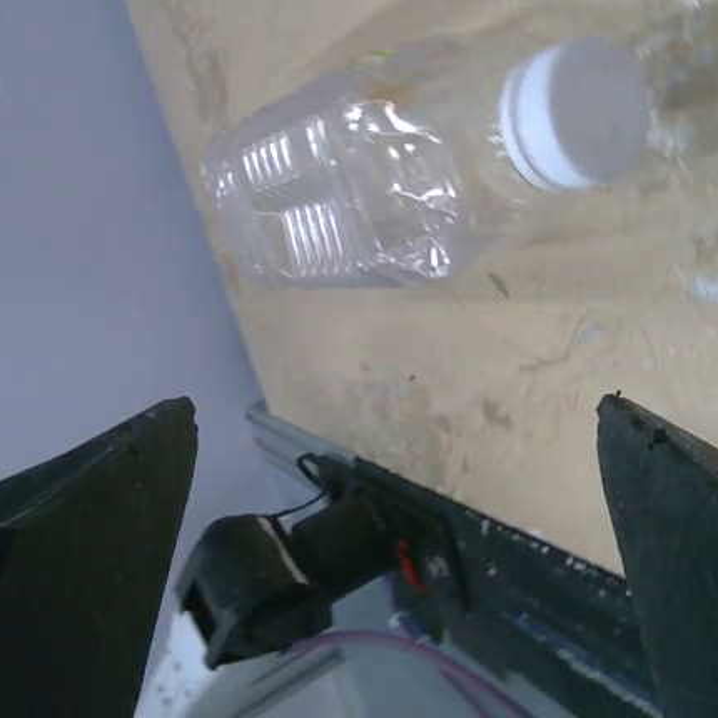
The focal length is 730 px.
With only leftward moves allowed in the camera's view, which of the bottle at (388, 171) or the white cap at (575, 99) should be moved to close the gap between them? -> the white cap
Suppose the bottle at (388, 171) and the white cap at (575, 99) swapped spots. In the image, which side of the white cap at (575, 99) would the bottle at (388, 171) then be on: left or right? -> right
